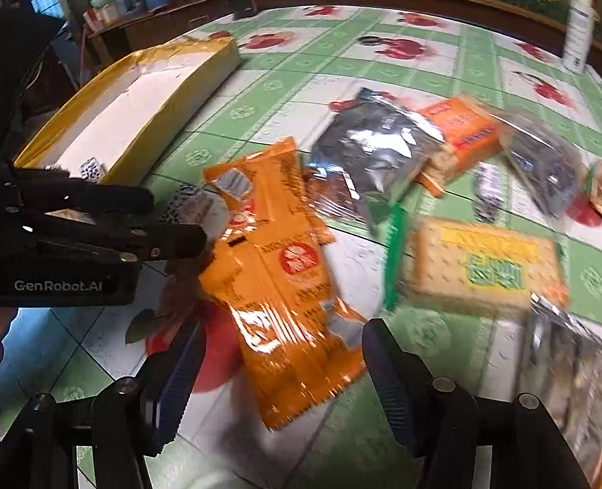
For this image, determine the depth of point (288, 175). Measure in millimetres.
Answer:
Close to 178 mm.
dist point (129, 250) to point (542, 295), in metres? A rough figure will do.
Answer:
I'd say 0.19 m.
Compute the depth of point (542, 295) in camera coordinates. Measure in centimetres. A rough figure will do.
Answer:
Looks like 12 cm.
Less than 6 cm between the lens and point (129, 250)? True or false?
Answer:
False.
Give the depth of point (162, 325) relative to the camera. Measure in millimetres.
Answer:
It's 153 mm away.
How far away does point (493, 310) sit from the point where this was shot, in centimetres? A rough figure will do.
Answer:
Roughly 13 cm from the viewpoint.
